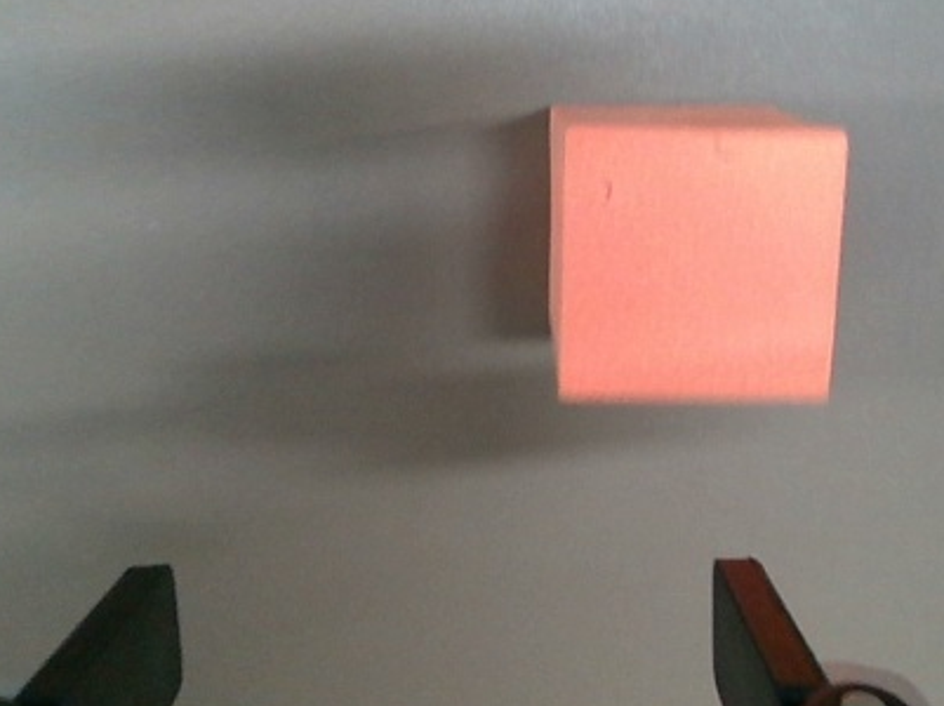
the orange block z-depth:
199 millimeters.
Cam-frame fingertip up/down to face the orange block:
Up.
the orange block offset left or right of the gripper:
53 millimeters right.
